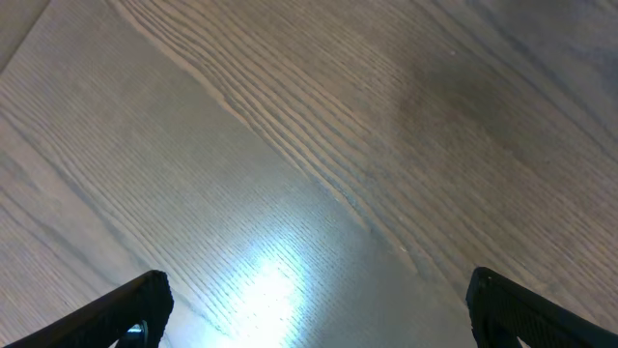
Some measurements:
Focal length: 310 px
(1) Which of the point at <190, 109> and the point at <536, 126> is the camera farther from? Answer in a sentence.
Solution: Between the point at <190, 109> and the point at <536, 126>, the greater distance from the camera belongs to the point at <190, 109>.
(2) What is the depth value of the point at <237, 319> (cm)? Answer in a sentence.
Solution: The z-distance from the camera to the point at <237, 319> is 33.2 cm.
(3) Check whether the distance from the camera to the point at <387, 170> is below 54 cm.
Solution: Yes
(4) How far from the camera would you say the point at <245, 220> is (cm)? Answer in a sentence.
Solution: The point at <245, 220> lies at roughly 33.2 cm from the camera.
